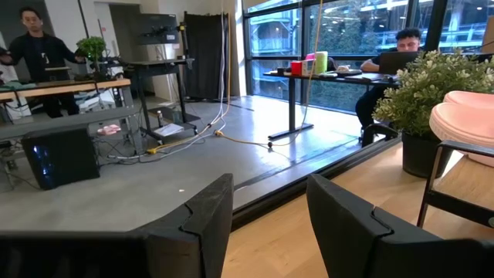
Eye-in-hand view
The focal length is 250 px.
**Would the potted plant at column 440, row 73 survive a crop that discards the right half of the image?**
No

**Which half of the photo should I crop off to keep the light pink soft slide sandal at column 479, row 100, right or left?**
Left

